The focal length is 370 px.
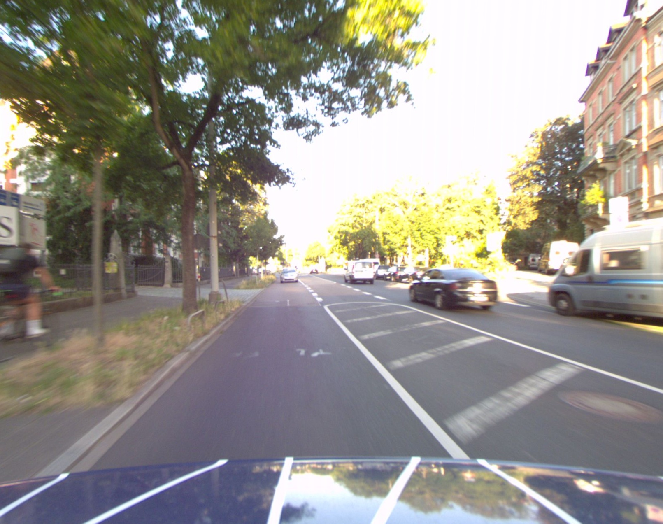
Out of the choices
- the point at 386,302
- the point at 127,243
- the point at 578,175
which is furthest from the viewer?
the point at 578,175

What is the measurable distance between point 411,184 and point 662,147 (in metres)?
30.0

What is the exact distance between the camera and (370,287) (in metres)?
24.0

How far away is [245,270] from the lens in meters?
55.8

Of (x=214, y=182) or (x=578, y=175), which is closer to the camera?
(x=214, y=182)

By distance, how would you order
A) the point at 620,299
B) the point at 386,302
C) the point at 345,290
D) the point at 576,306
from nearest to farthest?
the point at 620,299 → the point at 576,306 → the point at 386,302 → the point at 345,290

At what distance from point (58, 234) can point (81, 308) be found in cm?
1363

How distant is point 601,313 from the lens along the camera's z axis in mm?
12147

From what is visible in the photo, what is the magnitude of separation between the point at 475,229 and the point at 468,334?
35250 millimetres

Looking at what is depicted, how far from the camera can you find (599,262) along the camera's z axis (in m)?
10.6

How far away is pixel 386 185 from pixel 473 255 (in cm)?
2031

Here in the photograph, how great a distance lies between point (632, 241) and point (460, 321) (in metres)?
4.25

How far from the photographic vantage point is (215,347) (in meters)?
7.55

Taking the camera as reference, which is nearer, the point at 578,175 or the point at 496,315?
the point at 496,315

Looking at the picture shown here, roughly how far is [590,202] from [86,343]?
115 feet

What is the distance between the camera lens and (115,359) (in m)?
5.36

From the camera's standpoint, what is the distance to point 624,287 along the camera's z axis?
10.0 metres

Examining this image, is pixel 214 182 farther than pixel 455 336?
Yes

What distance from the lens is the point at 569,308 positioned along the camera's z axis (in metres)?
11.7

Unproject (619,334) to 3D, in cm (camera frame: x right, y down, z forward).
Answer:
(632, 164, 915)

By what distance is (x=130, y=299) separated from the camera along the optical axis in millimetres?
14896

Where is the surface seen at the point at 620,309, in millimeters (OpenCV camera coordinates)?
(7048, 1202, 10174)

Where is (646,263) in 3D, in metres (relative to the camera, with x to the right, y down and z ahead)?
(7.07, 0.04, 9.47)
